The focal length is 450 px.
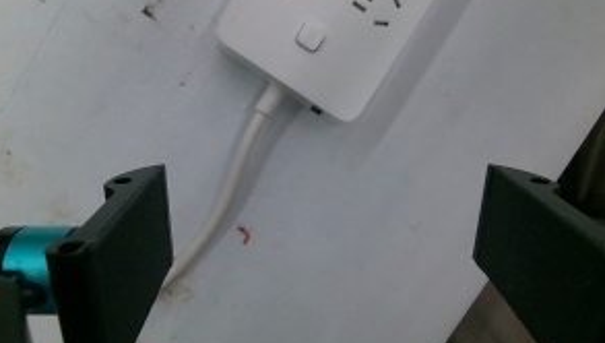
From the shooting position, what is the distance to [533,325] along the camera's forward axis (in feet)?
0.29

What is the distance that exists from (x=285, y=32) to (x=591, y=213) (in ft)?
1.43

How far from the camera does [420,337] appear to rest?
281 mm

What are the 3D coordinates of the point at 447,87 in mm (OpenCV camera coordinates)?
(85, -49, 270)

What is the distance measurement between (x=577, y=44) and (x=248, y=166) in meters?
0.21

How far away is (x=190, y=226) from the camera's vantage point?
25.9 cm

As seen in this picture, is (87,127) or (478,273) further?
(478,273)

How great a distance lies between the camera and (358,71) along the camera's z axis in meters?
0.23

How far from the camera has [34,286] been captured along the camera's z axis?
7.5 cm

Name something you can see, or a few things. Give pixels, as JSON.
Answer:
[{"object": "cable", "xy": [234, 182]}]

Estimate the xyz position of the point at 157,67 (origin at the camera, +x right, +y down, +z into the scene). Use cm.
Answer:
(-8.1, -5.8, 25.0)

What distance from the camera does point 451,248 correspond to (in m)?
0.28

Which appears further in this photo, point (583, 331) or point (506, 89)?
point (506, 89)

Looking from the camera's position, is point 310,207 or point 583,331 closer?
point 583,331

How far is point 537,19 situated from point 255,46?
0.564 ft

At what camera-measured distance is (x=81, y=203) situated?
251mm

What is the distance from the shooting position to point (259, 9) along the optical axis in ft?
0.74

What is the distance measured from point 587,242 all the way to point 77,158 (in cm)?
24.7
